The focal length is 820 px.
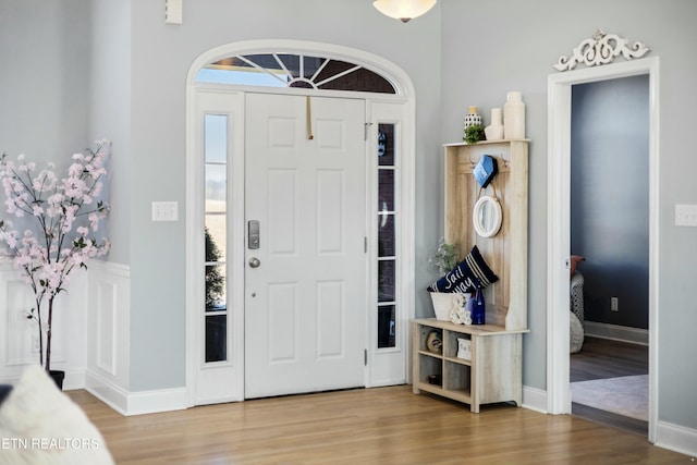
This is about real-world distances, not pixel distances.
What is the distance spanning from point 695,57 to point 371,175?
91.4 inches

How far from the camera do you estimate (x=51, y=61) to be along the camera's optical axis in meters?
5.63

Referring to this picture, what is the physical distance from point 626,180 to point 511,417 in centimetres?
334

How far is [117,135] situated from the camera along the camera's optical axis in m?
5.22

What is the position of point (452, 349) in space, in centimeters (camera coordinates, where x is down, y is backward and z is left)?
(77, -543, -69)

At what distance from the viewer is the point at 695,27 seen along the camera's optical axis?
4188 mm

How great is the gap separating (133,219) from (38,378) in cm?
335

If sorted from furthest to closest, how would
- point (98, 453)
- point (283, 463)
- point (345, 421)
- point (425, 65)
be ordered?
point (425, 65) > point (345, 421) > point (283, 463) > point (98, 453)

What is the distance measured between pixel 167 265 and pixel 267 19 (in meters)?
1.74

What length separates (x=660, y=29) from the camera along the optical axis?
4.36 m

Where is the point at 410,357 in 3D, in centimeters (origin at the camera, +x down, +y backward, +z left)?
(90, -593, -44)

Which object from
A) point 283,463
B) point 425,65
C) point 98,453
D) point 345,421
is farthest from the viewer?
point 425,65

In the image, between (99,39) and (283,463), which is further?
(99,39)

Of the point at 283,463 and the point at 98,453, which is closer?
the point at 98,453

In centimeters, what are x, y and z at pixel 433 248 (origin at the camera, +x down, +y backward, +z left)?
(12, -600, -62)

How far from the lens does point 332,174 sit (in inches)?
223

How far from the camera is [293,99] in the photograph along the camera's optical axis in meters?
5.52

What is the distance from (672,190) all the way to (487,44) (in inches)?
71.2

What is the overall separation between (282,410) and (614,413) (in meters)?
2.08

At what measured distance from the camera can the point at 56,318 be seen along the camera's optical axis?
5688 mm

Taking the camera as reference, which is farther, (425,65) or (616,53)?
(425,65)

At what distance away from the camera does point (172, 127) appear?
5.12 meters

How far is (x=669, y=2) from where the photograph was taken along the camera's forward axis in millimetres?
4316
